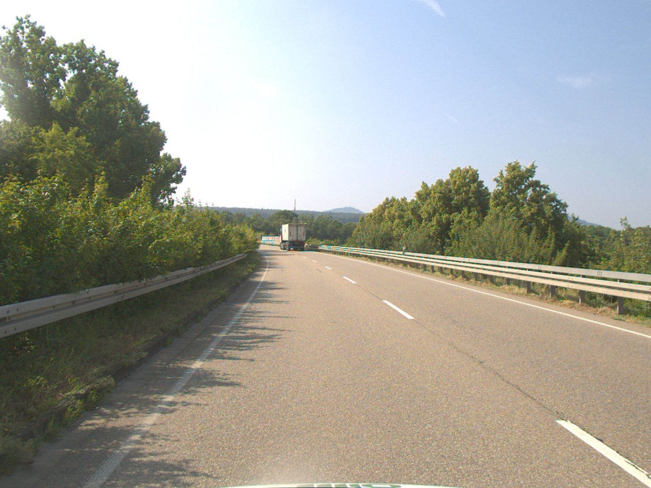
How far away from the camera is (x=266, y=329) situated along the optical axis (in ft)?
38.0

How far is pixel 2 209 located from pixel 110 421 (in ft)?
9.17

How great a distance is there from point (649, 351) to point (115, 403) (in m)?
7.36

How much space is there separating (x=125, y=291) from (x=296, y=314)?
170 inches

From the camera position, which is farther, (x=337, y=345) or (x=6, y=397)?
(x=337, y=345)

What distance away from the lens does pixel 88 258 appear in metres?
8.07

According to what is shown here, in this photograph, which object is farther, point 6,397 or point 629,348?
point 629,348

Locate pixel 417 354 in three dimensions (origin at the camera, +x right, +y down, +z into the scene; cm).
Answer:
(127, 145, 908)

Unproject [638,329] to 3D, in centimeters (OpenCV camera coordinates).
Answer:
(560, 145, 1184)

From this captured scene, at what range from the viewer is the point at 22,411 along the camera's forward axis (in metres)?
5.13

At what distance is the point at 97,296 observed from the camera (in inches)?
376

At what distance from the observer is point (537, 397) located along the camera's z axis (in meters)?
6.57

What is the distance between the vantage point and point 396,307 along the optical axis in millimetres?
15310

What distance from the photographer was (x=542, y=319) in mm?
13321

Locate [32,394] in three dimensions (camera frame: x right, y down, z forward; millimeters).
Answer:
(-2474, 1210, 5516)

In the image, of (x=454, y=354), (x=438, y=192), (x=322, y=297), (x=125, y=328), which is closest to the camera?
(x=454, y=354)

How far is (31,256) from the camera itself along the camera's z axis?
23.6 feet

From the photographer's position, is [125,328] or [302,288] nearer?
[125,328]

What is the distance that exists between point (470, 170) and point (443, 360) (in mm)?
55885

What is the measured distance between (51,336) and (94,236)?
124cm

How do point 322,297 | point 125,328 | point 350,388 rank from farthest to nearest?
1. point 322,297
2. point 125,328
3. point 350,388

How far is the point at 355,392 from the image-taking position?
672cm

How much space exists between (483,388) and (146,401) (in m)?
3.44
